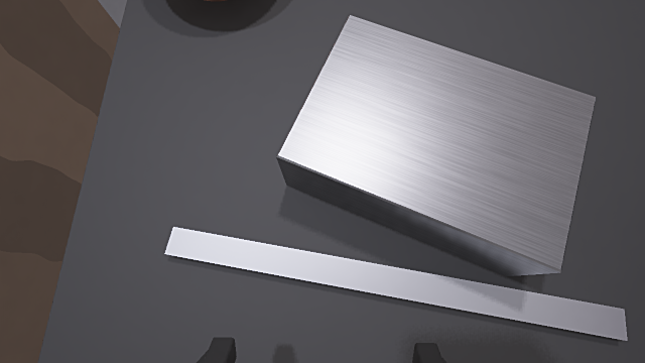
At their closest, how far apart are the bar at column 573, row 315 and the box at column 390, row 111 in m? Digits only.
0.006
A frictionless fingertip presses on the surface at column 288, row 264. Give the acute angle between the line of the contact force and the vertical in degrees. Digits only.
0
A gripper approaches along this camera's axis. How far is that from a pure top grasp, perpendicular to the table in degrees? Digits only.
18
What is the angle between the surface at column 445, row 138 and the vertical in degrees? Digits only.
90
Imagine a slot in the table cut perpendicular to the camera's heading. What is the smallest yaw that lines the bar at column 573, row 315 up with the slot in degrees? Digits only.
10
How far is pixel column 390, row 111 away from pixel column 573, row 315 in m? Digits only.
0.125
